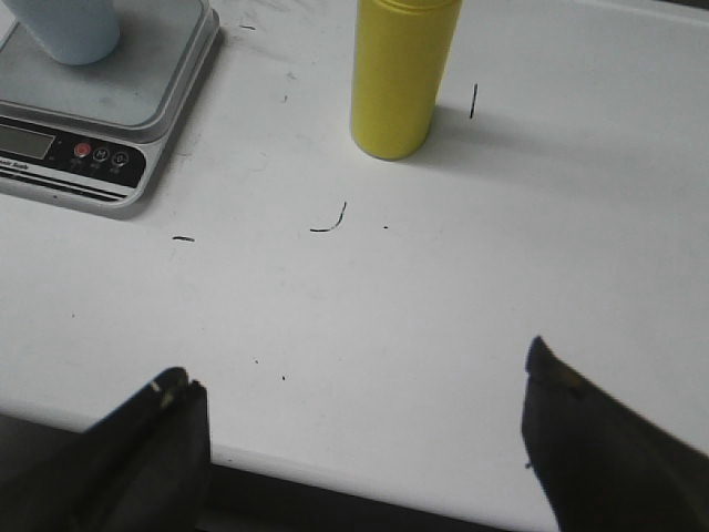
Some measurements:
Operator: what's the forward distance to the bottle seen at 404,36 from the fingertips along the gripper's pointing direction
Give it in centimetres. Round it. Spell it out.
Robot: twenty-six centimetres
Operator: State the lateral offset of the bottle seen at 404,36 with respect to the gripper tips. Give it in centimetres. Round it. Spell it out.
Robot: right by three centimetres
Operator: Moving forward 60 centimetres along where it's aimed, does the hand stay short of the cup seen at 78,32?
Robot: no
